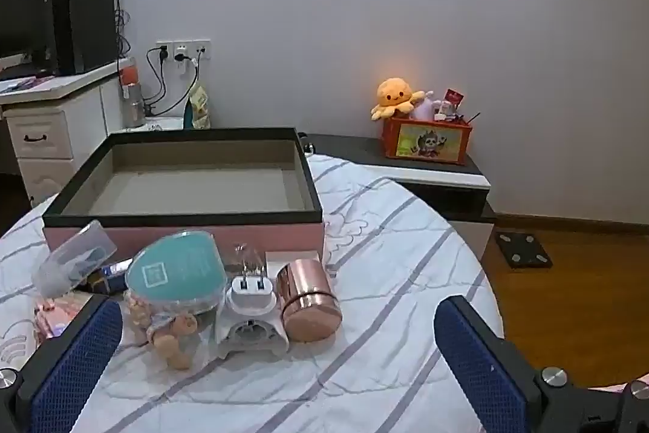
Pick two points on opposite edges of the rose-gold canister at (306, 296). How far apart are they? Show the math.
Physical size ≈ 6.7 cm
Edges: (297, 259), (317, 340)
Size in the image = √((317 - 297)² + (340 - 259)²) = 83 px
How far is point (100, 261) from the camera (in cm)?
28.0
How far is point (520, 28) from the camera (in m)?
1.22
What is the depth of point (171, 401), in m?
0.22
